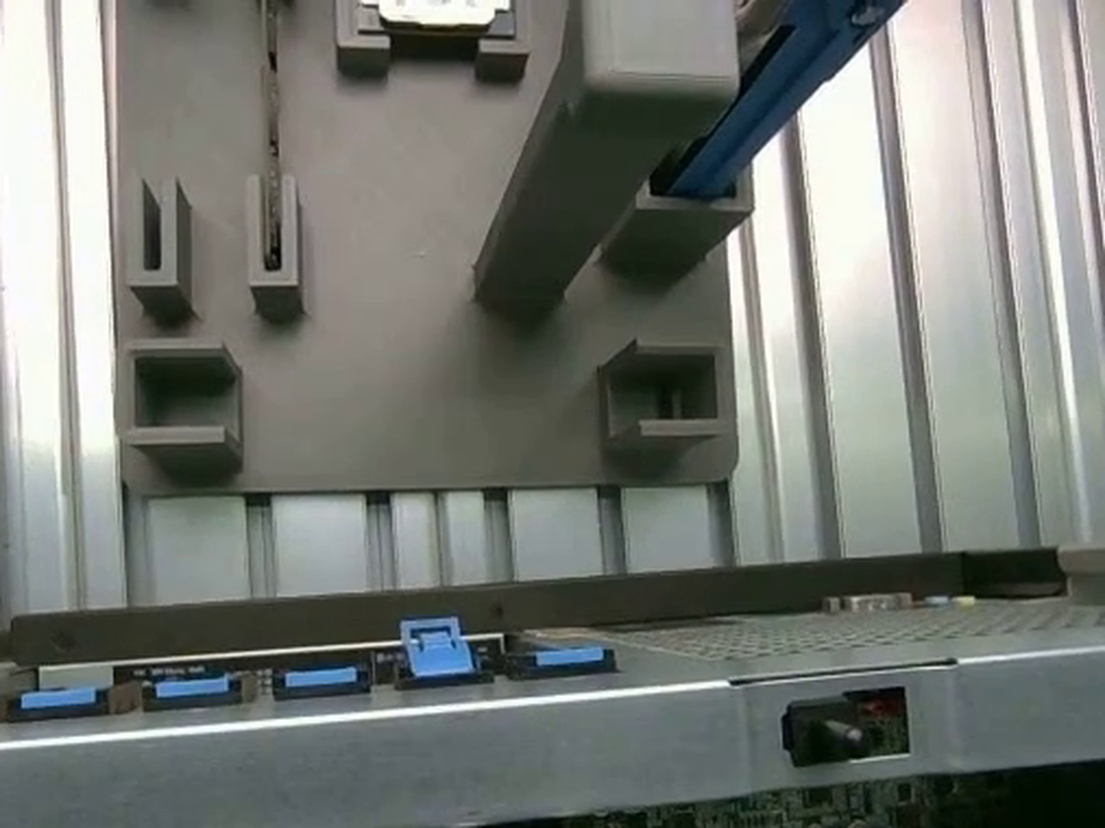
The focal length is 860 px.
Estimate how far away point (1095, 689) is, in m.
0.130
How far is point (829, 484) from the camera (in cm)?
30.9
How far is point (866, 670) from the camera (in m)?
0.128
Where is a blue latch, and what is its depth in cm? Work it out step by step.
Position in the image: (434, 643)
Opposite edges: (407, 650), (465, 644)
Apparent size = √((465 - 407)² + (650 - 644)²) = 58 px
Real size ≈ 1.1 cm
Distance = focal length · real size / apparent size = 860 · 1.1 / 58 = 16.3 cm
